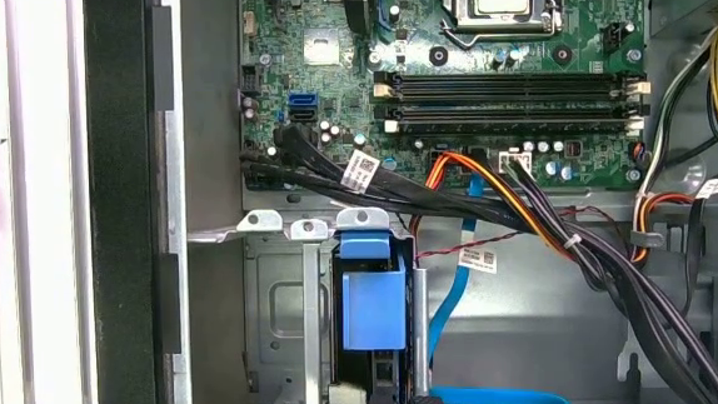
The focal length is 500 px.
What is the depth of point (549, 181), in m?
0.30
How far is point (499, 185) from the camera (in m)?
0.26
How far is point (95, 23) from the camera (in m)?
0.15
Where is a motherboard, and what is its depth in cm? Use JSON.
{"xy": [412, 40], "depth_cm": 30.1}
